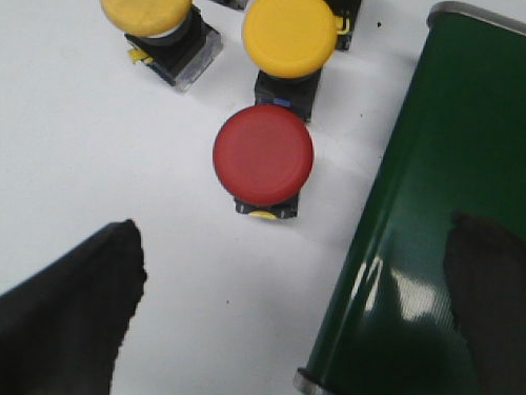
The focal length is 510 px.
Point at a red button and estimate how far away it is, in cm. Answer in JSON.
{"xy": [263, 149], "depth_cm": 19.2}
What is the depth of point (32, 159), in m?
0.270
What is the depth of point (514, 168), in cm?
19.6
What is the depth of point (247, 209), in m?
0.223
